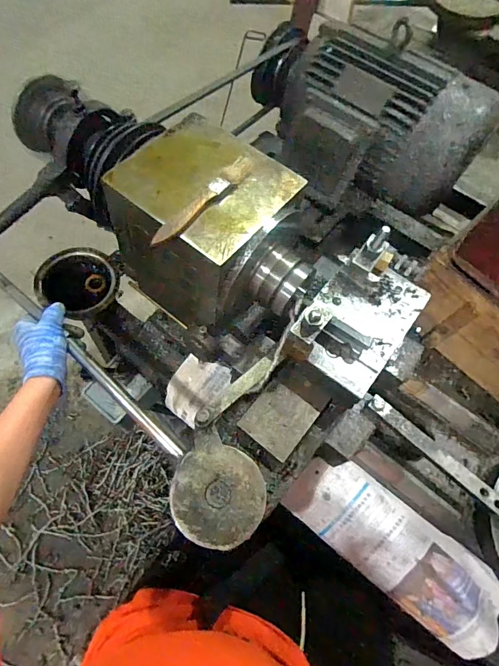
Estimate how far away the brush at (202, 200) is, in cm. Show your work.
Edge pixels: (150, 247), (252, 161)
True size across the line of sight: about 14.0 cm
Size in pixels = sqrt((252 - 150)^2 + (247 - 161)^2) = 133 px
Focal length: about 390 px
Depth = focal length * true size / size in pixels = 390 * 14.0 / 133 = 41.1 cm
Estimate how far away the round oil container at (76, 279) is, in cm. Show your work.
Edge pixels: (33, 283), (120, 283)
True size across the line of sight: about 14.7 cm
Size in pixels = 120 - 33 = 87 px
Depth = focal length * true size / size in pixels = 390 * 14.7 / 87 = 65.9 cm
